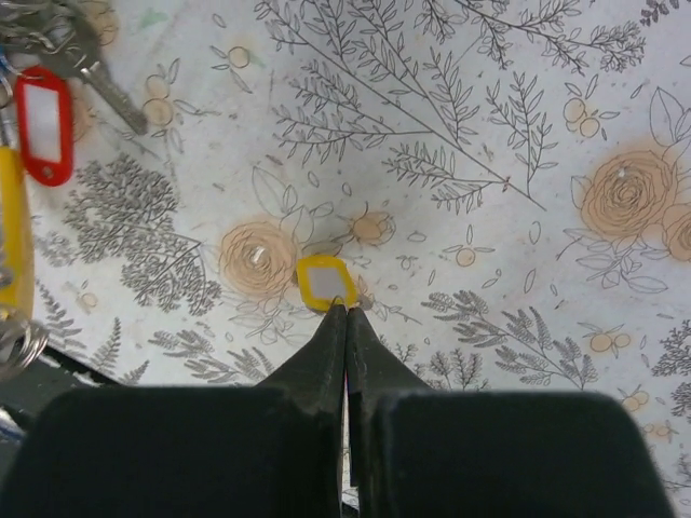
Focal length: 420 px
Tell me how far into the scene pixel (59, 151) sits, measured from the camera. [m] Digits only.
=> 0.182
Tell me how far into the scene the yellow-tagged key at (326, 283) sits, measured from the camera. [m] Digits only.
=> 0.201
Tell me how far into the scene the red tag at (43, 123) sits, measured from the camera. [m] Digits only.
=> 0.178
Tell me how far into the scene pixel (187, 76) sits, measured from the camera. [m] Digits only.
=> 0.171
